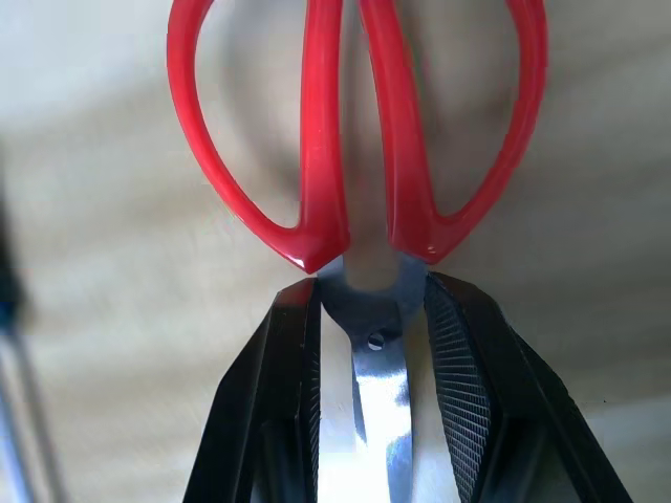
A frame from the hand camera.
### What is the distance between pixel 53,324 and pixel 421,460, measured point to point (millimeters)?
Looks like 119mm.

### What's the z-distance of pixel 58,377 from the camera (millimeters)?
It's roughly 130mm from the lens.

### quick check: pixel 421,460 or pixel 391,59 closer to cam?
Looks like pixel 391,59.

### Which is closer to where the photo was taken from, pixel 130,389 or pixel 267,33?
Pixel 267,33 is closer.

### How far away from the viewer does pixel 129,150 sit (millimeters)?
119mm.

